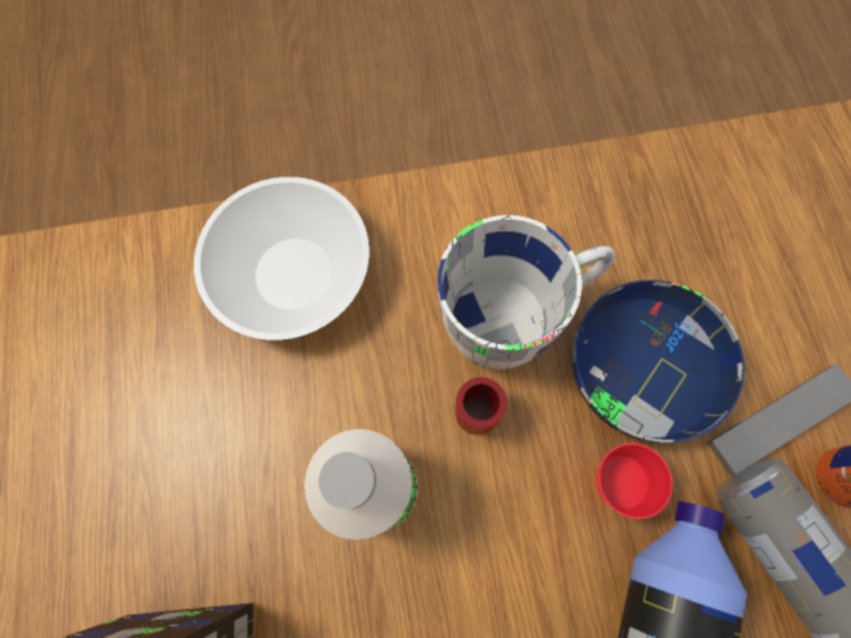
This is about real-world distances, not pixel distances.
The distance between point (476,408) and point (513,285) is 0.109 m.
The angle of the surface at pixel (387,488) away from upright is 34 degrees.
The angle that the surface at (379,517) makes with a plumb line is 34 degrees.
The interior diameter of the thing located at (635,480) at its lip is 0.049 m.
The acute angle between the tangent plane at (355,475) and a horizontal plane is 0 degrees.
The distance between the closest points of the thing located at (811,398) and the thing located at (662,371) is 0.012 m.
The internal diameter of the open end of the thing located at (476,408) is 0.026 m.
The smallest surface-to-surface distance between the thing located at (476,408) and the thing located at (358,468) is 0.047 m.
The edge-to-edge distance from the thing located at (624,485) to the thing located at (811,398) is 0.054 m.
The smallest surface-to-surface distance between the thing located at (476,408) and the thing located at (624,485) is 0.076 m.
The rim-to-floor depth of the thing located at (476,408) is 0.047 m.
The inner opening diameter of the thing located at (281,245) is 0.129 m.
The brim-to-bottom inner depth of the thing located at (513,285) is 0.094 m.
